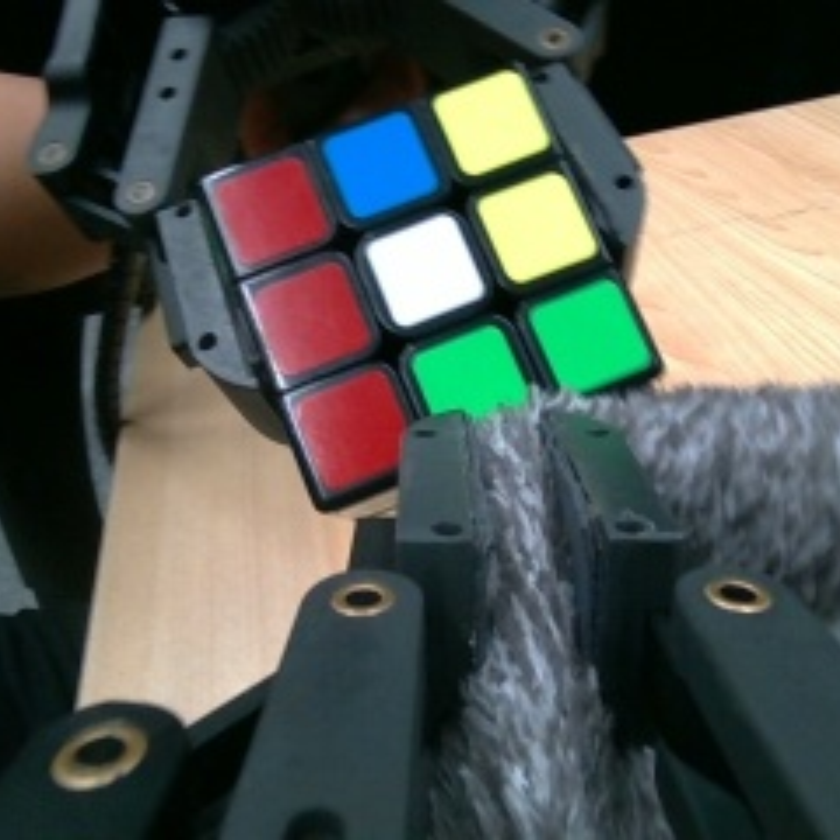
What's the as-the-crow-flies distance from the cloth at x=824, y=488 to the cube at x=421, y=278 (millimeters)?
69 mm
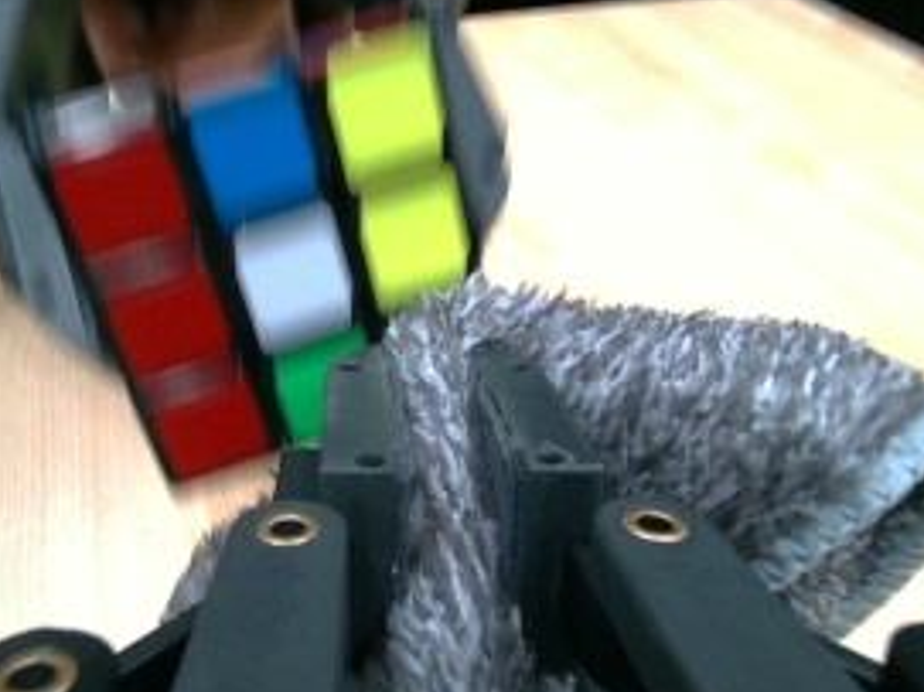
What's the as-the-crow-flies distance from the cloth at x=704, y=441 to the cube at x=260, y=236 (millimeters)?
66 mm
